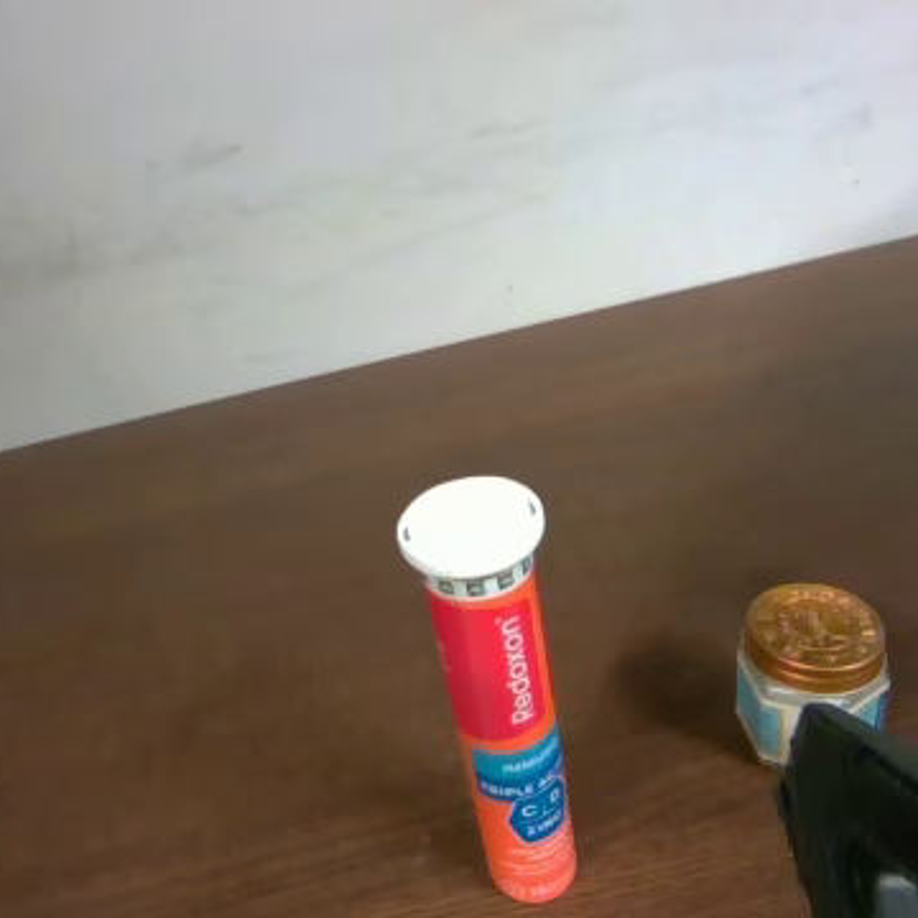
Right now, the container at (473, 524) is 0.091 meters from the gripper tips.
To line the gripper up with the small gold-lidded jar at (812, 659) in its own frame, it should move 0.122 meters to the right and 0.085 meters down.
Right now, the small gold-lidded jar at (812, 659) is 0.191 meters from the gripper tips.
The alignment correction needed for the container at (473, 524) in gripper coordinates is 0.018 meters to the right and 0.020 meters down.
